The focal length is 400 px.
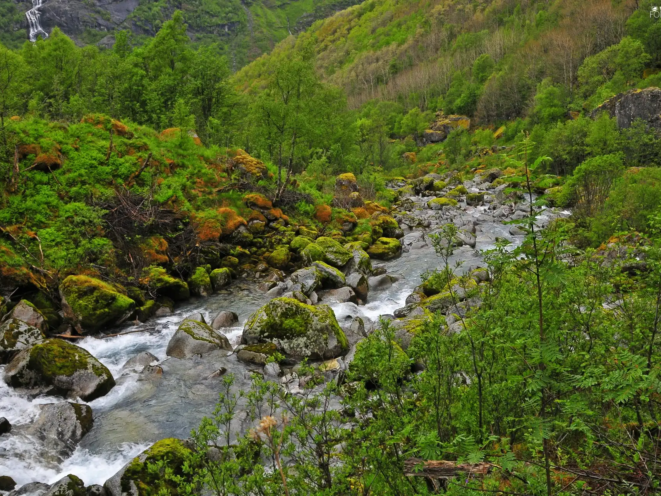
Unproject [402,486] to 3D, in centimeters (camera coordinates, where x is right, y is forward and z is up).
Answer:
(73, 402, -239)

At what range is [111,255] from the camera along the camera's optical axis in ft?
54.5

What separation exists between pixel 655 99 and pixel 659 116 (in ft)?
5.89

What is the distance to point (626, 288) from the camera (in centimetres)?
589

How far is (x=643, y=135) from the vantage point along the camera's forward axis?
2900cm

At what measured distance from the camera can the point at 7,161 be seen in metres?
17.6

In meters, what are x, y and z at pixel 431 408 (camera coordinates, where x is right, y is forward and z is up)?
(1.26, 4.99, -2.01)

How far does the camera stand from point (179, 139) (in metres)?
25.6

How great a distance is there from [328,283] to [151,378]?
8.47m

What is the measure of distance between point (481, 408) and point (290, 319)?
8483mm

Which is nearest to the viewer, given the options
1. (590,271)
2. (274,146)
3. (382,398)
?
(382,398)

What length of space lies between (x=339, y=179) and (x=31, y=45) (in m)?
33.3

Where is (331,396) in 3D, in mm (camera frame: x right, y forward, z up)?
(34, 9800, -3632)

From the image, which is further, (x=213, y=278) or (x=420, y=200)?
(x=420, y=200)

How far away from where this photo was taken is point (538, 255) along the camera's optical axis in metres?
3.65

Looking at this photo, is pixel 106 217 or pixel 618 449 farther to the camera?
pixel 106 217

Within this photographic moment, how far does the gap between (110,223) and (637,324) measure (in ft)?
61.5

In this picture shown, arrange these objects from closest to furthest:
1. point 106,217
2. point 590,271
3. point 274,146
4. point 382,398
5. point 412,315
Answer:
1. point 382,398
2. point 590,271
3. point 412,315
4. point 106,217
5. point 274,146

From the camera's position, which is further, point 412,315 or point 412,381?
point 412,315

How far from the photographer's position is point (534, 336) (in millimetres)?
3579

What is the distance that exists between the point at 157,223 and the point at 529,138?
1850cm

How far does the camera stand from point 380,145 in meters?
56.5

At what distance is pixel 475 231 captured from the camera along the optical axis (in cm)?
2772
